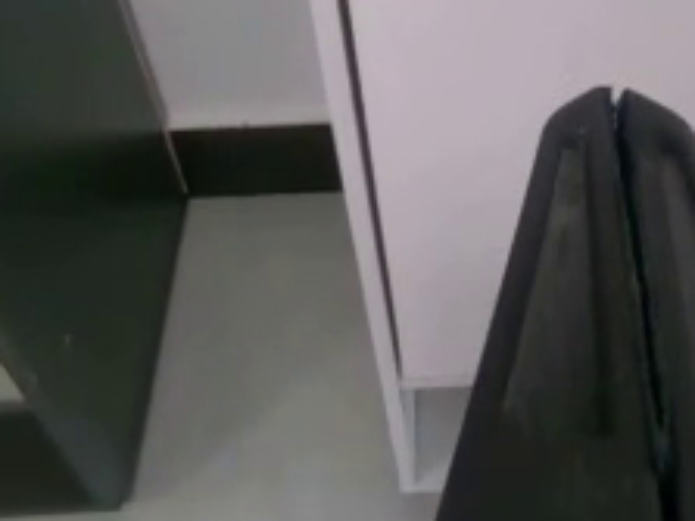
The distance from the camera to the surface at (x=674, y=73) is 14.2 inches.
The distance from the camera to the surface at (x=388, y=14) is 13.8 inches.
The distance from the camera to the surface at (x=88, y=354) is 23.7 inches.
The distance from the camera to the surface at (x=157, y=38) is 27.1 inches.
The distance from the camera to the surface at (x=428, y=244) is 17.6 inches.
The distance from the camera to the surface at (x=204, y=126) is 29.4 inches.
